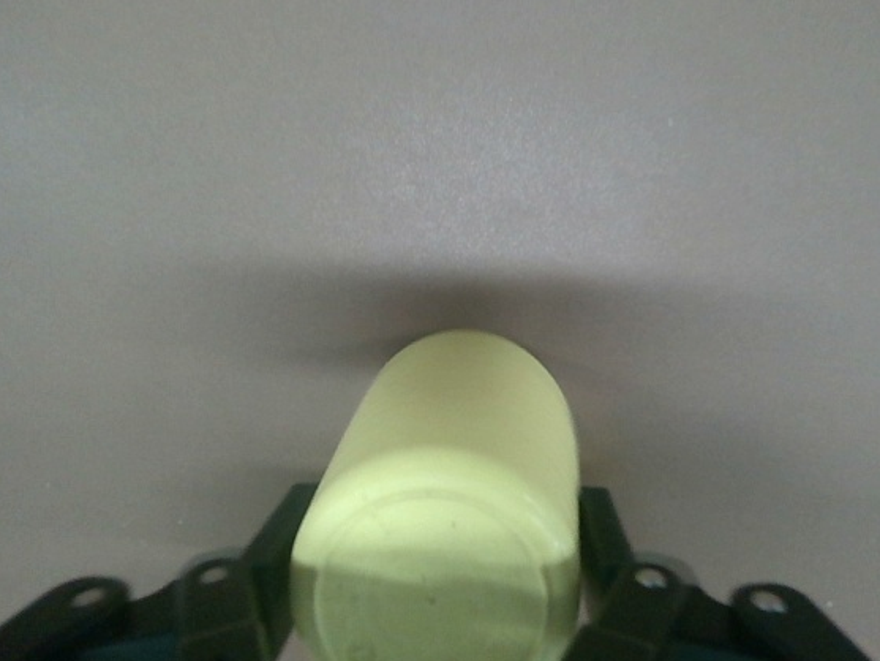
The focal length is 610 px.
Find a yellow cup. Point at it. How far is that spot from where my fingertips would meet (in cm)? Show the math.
Where the fingertips would meet: pixel (455, 516), depth ≈ 16.4 cm
Yellow cup: pixel (436, 551), depth ≈ 11.6 cm
Forward = object depth - fingertip depth = 11.6 - 16.4 = -4.8 cm
Right of the fingertips ≈ 0.0 cm
Down from the fingertips ≈ -1.1 cm
Distance = √(forward² + right² + down²) = √((-4.8)² + 0.0² + (-1.1)²) = 4.9 cm
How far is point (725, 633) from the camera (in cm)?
10.4
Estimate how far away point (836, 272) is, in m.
0.189
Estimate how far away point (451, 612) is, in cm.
11.7
